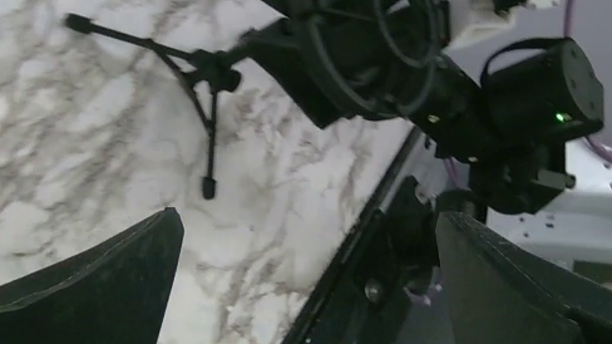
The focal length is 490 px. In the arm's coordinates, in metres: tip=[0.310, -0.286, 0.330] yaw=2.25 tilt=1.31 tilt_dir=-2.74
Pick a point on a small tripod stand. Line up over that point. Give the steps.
Small tripod stand: at (213, 65)
Going straight down, the gripper lands at: (22, 282)
Offset right in the image ≈ 0.096 m
Offset up in the image ≈ 0.184 m
Image right, in the arm's axes = (cos(yaw), sin(yaw)) = (cos(2.25), sin(2.25)) = (-0.628, 0.778)
Image up, in the arm's axes = (-sin(yaw), cos(yaw)) = (-0.778, -0.628)
Move = offset right · image right + offset up · image up = 0.096 · (-0.628, 0.778) + 0.184 · (-0.778, -0.628) = (-0.203, -0.041) m
Goal = tip + move = (0.310, -0.286) + (-0.203, -0.041) = (0.107, -0.327) m
Length of the move = √((-0.203)² + (-0.041)²) = 0.207 m
Lined up already (within 0.02 m)? 0.207 ≥ 0.02, so no
